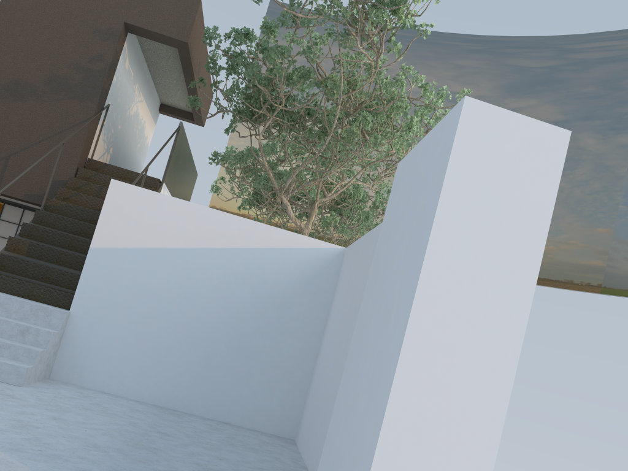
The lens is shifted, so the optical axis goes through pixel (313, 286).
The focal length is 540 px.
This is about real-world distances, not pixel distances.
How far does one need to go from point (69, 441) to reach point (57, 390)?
5.52 feet

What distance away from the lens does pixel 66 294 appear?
5979mm

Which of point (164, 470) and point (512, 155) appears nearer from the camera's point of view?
point (512, 155)

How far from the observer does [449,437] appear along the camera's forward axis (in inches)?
84.0

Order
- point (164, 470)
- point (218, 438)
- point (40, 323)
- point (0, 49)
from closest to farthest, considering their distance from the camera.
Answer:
point (164, 470) < point (218, 438) < point (40, 323) < point (0, 49)

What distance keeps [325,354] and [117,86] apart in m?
5.98

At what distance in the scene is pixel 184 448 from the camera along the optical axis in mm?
4389

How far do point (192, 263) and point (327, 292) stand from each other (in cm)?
155

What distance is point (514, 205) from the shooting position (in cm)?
223

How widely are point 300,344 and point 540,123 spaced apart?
4.21 m

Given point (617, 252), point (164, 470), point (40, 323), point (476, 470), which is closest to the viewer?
point (476, 470)

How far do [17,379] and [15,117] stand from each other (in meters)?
4.72

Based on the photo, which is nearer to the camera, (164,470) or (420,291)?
(420,291)

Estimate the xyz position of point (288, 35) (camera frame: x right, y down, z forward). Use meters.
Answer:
(-0.40, -3.97, 8.56)

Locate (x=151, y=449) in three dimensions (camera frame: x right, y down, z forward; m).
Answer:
(-1.23, 1.23, 4.09)

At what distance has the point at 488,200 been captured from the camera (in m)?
2.22

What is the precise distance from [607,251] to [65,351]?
15820 mm

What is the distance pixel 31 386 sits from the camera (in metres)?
5.12

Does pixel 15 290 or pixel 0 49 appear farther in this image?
pixel 0 49

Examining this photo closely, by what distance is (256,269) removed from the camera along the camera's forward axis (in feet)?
20.0

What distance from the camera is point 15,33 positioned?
7981 mm

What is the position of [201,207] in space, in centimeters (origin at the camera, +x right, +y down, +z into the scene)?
(-126, -89, 606)

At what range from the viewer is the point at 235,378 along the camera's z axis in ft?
19.6
